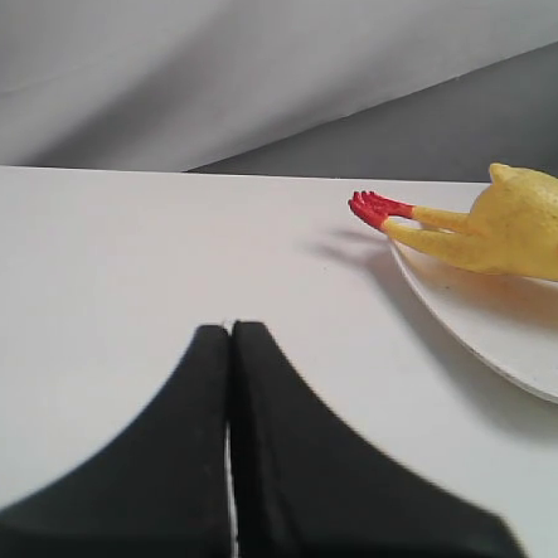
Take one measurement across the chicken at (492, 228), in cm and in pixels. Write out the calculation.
Actual size ≈ 8.4 cm
Edge pixels: (485, 272), (504, 166)
Apparent size = √((504 - 485)² + (272 - 166)²) = 108 px
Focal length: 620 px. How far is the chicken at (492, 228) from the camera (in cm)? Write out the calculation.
Distance from the camera = focal length · actual size / apparent size = 620 · 8.4 / 108 = 48.2 cm
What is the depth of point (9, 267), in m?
0.511
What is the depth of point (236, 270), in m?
0.524
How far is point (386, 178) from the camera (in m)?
0.964
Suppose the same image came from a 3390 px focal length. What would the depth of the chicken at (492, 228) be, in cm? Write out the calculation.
Distance from the camera = focal length · actual size / apparent size = 3390 · 8.4 / 108 = 263.7 cm
